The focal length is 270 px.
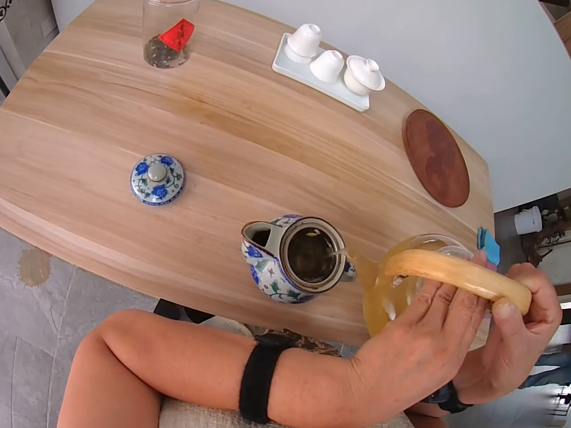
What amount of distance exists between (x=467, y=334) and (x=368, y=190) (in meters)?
0.338

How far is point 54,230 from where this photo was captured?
255mm

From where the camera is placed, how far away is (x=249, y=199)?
0.378 meters

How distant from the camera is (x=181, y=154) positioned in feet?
1.165

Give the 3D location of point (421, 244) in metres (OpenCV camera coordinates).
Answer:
(0.137, 0.029, 0.250)

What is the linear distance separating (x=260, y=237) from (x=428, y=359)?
205 mm

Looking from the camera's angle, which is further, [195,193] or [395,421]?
[195,193]

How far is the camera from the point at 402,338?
161mm

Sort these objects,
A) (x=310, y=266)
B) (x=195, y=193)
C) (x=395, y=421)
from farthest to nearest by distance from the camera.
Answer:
(x=195, y=193)
(x=310, y=266)
(x=395, y=421)

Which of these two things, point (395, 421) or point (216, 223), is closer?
point (395, 421)

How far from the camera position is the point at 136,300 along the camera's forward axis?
864 mm

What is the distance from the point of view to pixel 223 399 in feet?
0.527

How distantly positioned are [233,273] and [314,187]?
0.602ft

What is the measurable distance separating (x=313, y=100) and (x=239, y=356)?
0.438m

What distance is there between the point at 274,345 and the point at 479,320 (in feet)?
0.530

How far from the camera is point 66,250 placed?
259 millimetres

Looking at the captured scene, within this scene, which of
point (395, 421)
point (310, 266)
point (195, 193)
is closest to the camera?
point (395, 421)

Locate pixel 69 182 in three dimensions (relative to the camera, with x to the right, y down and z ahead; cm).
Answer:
(-28.4, -4.4, 27.8)

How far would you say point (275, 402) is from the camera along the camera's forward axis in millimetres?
152

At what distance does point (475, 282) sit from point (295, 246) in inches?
8.39

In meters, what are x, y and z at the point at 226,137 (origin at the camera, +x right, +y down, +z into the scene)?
(-0.086, -0.114, 0.387)

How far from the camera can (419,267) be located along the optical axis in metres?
0.166
